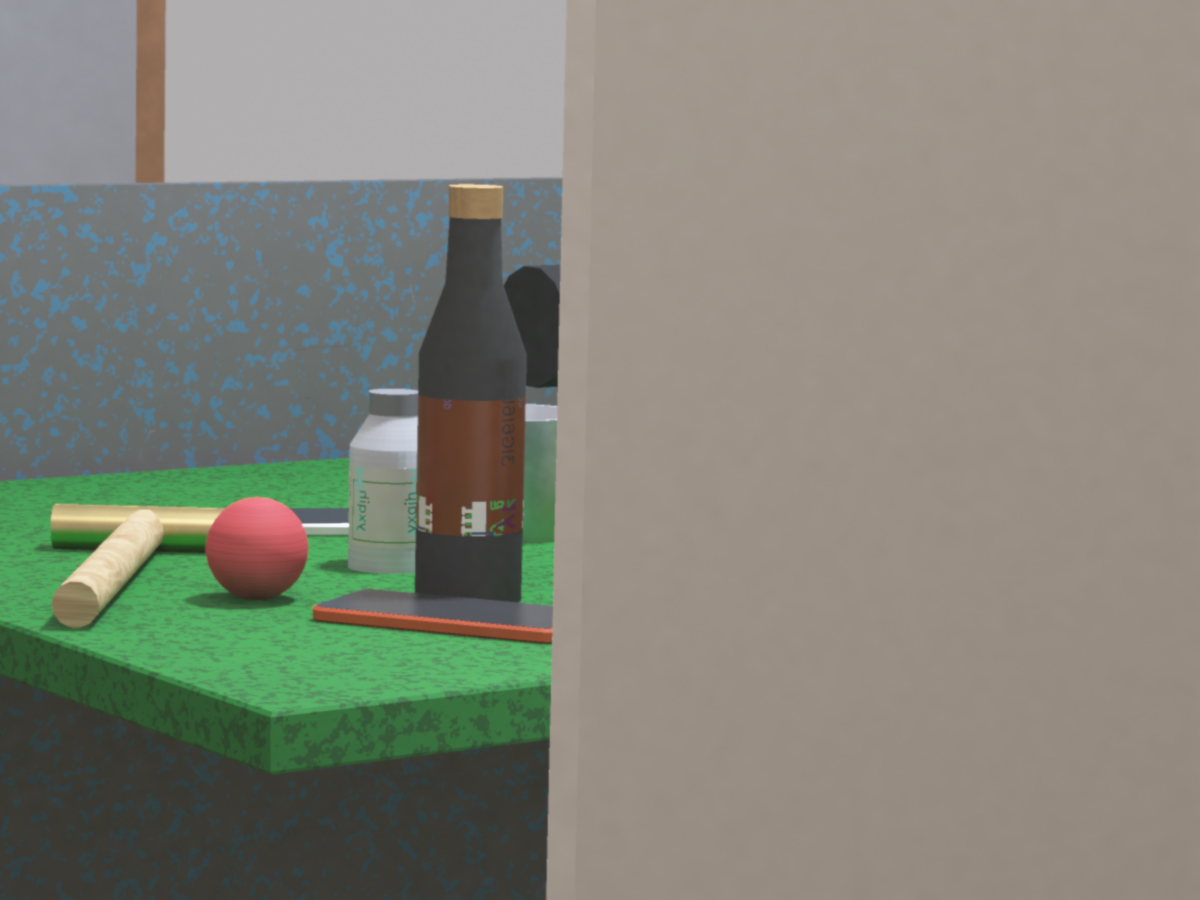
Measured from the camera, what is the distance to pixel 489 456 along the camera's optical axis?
6.438 feet

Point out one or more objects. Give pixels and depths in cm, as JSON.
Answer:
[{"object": "hammer", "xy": [119, 550], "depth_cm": 198.9}, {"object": "phone", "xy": [440, 615], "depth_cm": 189.7}]

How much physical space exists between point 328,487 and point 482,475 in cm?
48.5

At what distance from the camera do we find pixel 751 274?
4.855 feet

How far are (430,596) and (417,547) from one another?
4.2 centimetres

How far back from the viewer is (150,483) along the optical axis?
243.0 cm

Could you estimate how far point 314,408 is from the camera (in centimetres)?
258.8

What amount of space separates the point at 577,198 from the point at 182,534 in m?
0.75

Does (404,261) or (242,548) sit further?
(404,261)

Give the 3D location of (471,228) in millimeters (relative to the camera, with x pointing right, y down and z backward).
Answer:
(-71, -122, -1960)

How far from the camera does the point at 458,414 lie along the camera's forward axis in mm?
1958

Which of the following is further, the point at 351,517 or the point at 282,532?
the point at 351,517

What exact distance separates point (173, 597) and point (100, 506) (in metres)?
0.17

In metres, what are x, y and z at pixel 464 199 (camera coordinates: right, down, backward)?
(-0.074, -0.138, -1.958)

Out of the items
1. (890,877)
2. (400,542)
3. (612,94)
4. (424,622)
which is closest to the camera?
(612,94)

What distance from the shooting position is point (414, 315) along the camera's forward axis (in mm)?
2630

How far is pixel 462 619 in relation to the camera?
1886mm

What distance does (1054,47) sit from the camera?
5.136 feet
